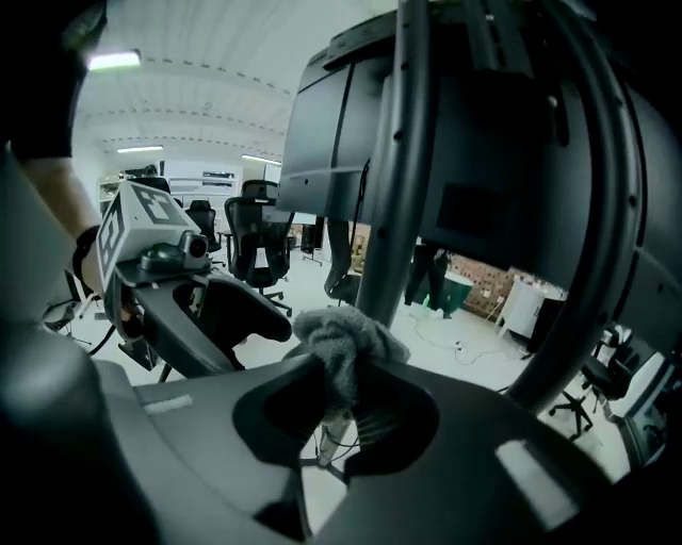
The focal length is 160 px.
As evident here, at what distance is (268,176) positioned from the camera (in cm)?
205.0

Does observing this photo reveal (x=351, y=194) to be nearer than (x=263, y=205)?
Yes

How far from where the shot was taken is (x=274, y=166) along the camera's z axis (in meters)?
2.054

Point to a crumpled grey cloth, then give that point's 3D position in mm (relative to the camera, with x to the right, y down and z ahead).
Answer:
[343, 339], at (1, 40, 92)

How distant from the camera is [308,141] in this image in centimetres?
38.0

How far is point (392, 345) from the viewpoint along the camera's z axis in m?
0.099

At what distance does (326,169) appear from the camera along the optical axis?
34.6cm

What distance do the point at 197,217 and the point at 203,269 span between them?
10.010 feet

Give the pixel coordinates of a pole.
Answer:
(404, 180)

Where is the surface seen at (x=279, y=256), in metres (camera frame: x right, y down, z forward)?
(-0.528, -0.139, 1.305)

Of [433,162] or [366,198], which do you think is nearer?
[433,162]

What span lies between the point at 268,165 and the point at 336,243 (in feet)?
6.099

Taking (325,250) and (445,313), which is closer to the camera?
(445,313)

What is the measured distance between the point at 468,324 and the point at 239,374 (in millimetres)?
2696

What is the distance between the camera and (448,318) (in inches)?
79.26

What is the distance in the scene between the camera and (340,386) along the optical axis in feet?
0.287

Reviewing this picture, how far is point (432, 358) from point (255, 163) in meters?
5.842

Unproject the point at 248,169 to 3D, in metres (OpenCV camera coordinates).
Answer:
(-2.727, -3.006, 3.840)

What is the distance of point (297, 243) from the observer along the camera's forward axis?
12.951 feet
